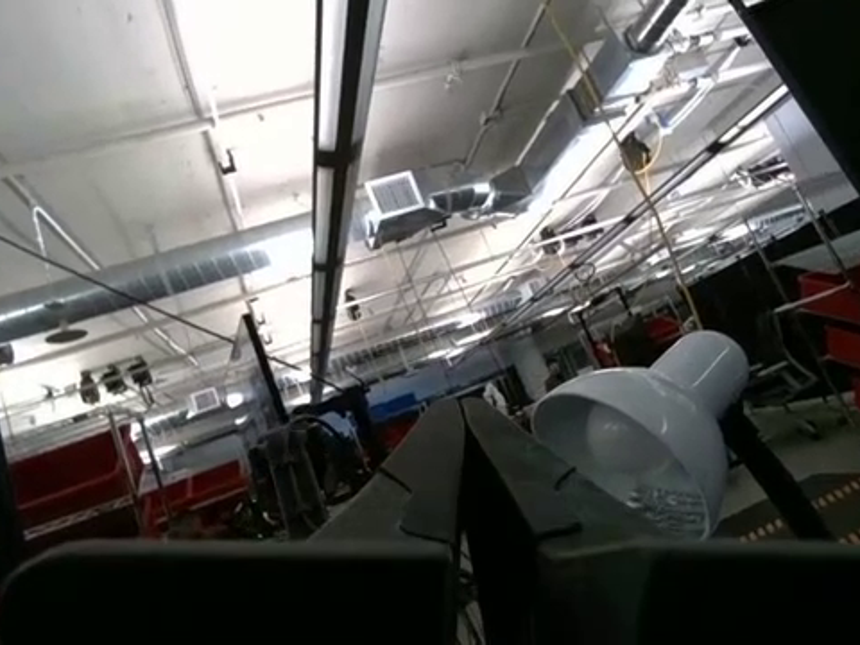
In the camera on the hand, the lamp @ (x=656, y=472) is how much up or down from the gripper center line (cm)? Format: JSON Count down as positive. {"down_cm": 17.3}
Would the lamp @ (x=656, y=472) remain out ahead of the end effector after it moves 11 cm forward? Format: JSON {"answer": true}
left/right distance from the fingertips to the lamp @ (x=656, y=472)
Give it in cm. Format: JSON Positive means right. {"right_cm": 16.5}
